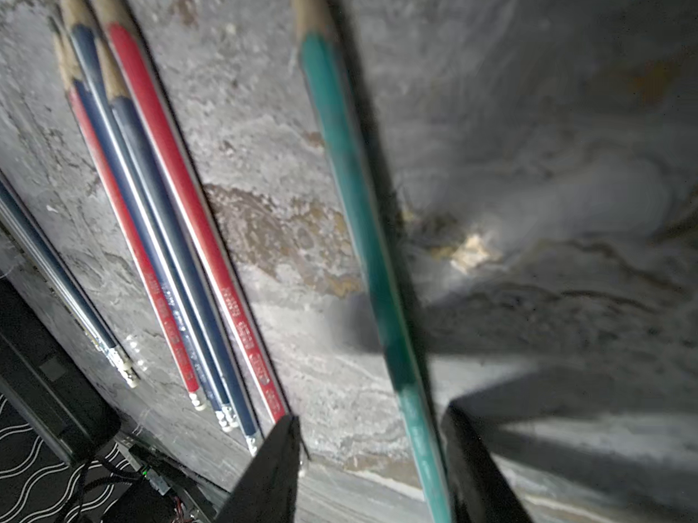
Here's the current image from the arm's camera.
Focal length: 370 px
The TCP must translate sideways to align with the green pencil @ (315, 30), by 11 millimeters left.
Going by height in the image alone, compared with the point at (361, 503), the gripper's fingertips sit higher.
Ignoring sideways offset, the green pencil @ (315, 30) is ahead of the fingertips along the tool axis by 6 millimeters.
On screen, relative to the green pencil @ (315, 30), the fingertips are lower.
